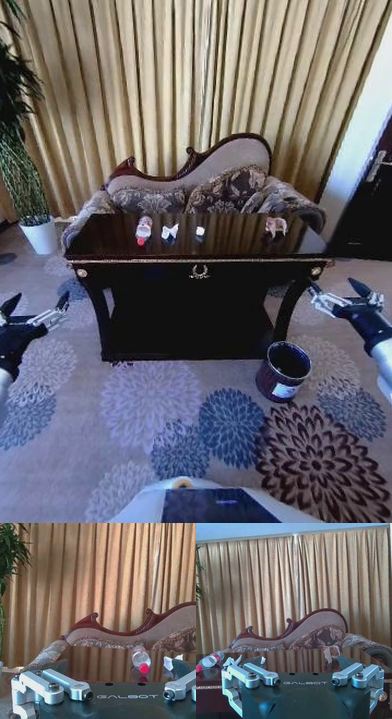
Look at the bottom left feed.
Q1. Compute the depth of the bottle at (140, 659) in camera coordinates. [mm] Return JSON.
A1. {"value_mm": 837}

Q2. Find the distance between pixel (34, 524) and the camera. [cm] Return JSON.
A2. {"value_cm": 270.4}

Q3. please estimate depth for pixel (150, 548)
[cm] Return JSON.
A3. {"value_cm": 273.7}

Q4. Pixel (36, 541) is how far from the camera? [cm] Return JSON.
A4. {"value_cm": 274.3}

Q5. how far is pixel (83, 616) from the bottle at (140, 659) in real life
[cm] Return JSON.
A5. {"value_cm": 201.0}

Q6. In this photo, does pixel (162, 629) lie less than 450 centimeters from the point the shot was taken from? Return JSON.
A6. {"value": true}

